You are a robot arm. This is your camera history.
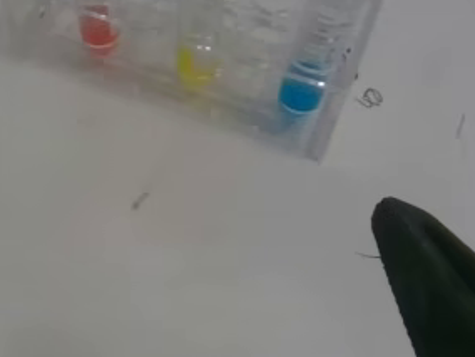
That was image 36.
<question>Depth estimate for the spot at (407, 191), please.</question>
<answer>roughly 387 millimeters</answer>
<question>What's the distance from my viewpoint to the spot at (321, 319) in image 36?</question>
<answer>roughly 333 millimeters</answer>
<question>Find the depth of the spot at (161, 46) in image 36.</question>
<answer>roughly 402 millimeters</answer>
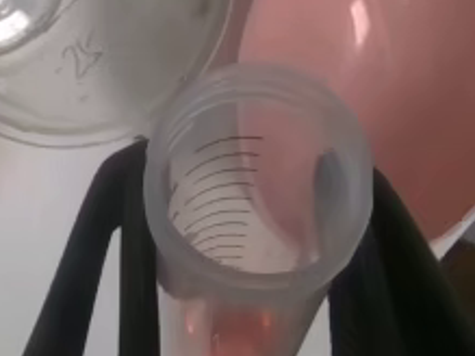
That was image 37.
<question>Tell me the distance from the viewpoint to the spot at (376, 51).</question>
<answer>roughly 322 millimeters</answer>
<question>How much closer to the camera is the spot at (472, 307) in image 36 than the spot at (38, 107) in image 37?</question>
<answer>166 millimeters</answer>
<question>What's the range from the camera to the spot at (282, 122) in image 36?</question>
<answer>roughly 398 millimeters</answer>
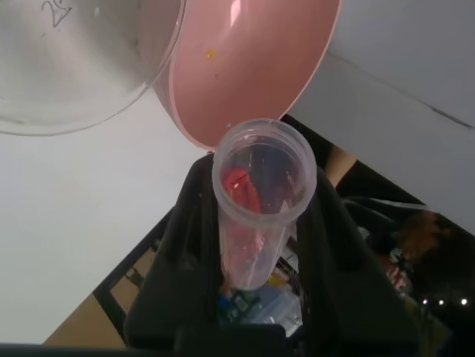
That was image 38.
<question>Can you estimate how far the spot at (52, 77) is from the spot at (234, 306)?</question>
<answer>roughly 735 millimeters</answer>
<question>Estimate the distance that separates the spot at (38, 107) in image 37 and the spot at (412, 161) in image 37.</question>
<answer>roughly 163 millimeters</answer>
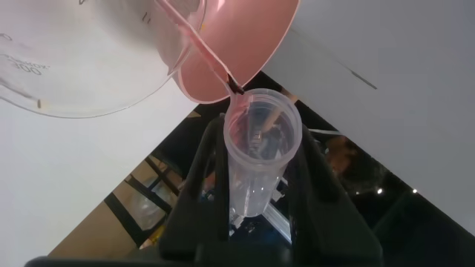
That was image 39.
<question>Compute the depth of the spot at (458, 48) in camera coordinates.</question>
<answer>roughly 227 millimeters</answer>
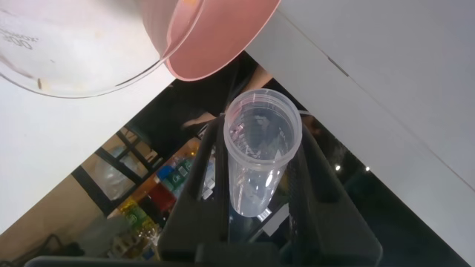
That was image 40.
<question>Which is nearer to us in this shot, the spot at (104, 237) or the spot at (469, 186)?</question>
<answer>the spot at (469, 186)</answer>
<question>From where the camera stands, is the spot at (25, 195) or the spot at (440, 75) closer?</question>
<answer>the spot at (440, 75)</answer>
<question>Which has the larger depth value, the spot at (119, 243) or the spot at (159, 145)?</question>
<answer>the spot at (119, 243)</answer>
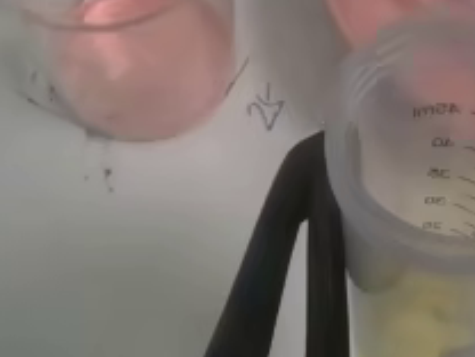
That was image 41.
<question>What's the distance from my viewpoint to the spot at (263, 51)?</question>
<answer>roughly 322 millimeters</answer>
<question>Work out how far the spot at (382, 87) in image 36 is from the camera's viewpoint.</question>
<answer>roughly 430 millimeters</answer>
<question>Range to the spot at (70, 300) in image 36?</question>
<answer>roughly 314 millimeters</answer>
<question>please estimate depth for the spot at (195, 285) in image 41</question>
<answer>roughly 296 millimeters</answer>
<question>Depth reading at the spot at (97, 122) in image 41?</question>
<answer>roughly 302 millimeters</answer>
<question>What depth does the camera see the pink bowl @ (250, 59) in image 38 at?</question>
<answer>roughly 270 millimeters</answer>
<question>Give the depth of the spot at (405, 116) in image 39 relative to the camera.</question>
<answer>roughly 368 millimeters</answer>
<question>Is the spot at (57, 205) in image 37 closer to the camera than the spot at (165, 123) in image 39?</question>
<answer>yes</answer>
